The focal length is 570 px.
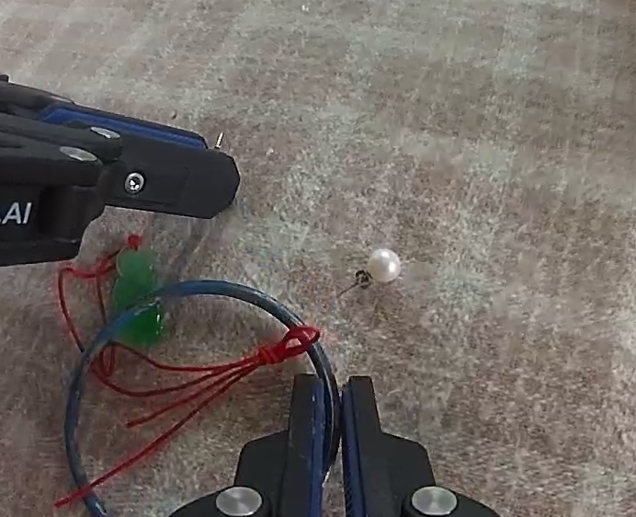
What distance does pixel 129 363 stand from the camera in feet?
0.46

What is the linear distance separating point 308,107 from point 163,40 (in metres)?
0.07

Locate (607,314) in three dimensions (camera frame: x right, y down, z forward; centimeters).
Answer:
(7.1, 1.4, 12.7)

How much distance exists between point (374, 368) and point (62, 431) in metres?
0.08

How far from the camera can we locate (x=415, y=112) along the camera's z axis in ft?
0.54

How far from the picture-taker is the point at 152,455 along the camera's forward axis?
129 mm

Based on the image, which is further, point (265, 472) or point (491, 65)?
point (491, 65)

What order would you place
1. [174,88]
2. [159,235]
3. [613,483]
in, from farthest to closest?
[174,88], [159,235], [613,483]

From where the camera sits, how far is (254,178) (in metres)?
0.16

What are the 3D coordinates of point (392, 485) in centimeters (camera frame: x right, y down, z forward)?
(1.1, 3.4, 7.9)

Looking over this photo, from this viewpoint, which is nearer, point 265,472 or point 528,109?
point 265,472

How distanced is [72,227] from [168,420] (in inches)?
2.57

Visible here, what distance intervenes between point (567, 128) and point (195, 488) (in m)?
0.14

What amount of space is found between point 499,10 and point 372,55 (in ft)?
0.17

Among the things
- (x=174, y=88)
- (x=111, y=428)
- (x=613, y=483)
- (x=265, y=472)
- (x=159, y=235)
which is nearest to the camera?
(x=265, y=472)

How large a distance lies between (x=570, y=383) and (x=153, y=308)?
0.351ft

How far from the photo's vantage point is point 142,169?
12.0 centimetres

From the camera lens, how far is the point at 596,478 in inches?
4.35

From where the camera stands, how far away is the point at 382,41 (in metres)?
0.18

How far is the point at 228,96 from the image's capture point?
0.583 feet

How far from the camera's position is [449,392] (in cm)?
12.6

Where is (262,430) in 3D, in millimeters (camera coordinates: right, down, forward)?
(-13, 40, 129)

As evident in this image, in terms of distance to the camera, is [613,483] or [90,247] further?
[90,247]
